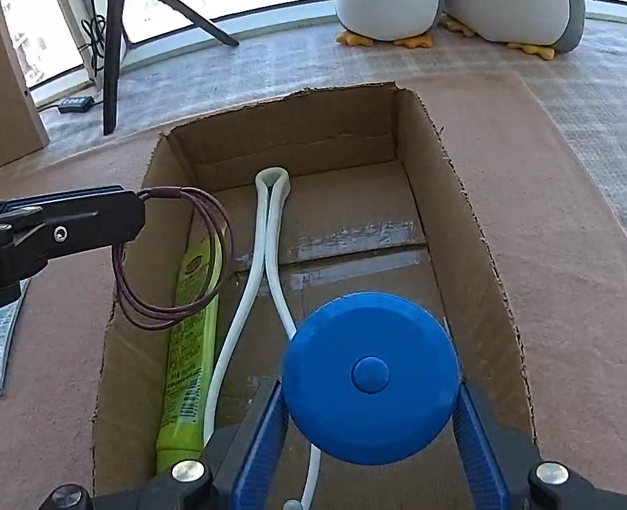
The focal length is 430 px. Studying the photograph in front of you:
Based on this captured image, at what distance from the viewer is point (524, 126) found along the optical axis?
0.314 meters

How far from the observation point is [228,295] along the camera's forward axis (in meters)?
0.246

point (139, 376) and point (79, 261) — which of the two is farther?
point (79, 261)

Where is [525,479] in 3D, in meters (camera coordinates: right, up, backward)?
(0.040, -0.044, -0.067)

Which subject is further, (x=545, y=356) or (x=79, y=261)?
(x=79, y=261)

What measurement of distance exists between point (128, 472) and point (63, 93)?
57.1cm

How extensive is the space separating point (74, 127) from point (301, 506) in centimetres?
50.0

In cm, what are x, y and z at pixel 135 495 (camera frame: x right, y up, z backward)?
(-3.9, -4.8, -7.3)

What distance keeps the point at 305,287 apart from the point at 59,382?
181mm

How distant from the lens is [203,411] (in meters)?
0.182

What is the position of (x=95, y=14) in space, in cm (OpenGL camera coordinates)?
(-28.7, 30.6, -43.0)

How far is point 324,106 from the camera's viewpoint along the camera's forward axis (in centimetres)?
27.0

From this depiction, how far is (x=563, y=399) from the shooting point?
0.601ft

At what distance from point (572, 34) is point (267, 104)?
35.8 centimetres

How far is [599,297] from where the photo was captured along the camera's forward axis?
21.2 centimetres

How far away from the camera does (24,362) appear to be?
0.848ft

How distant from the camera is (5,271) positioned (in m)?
0.094

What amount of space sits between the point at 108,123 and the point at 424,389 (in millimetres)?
442

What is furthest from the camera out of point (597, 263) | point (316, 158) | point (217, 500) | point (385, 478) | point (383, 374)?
point (316, 158)

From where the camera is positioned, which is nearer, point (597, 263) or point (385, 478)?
point (385, 478)

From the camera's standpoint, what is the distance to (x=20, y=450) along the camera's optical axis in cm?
21.7

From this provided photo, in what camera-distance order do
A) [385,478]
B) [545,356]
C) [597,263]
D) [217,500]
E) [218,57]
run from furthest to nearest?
[218,57]
[597,263]
[545,356]
[385,478]
[217,500]

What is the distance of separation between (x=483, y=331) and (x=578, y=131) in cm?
25.2
